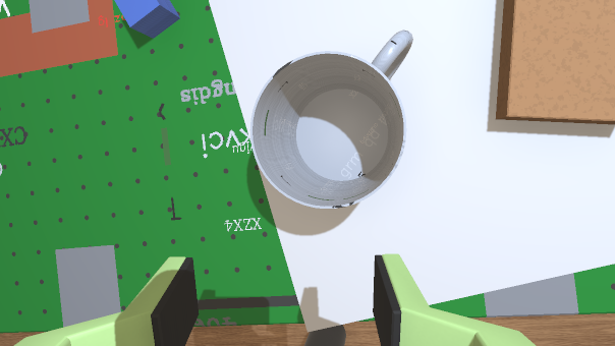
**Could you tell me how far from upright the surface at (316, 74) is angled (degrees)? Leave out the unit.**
4

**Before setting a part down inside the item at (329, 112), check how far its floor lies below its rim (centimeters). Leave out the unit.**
8

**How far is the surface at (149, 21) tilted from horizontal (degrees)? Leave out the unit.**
90

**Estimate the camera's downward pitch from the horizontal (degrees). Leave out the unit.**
78

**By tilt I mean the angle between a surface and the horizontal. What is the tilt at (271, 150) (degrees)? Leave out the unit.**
88

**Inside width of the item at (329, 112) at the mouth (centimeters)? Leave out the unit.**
8

